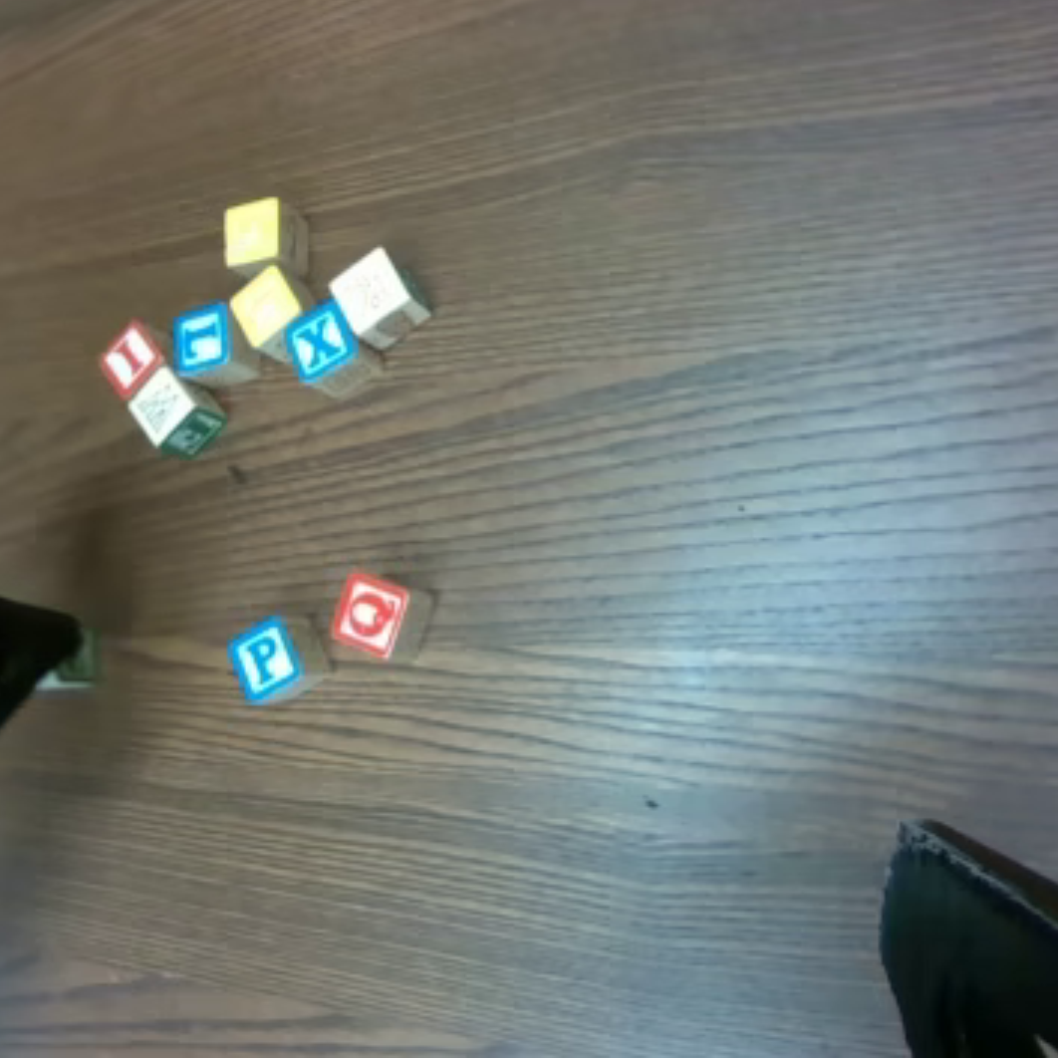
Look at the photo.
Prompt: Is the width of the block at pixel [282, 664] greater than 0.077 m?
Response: no

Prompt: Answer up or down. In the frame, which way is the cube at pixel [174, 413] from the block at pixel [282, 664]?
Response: up

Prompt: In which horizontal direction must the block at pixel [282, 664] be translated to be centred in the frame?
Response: right

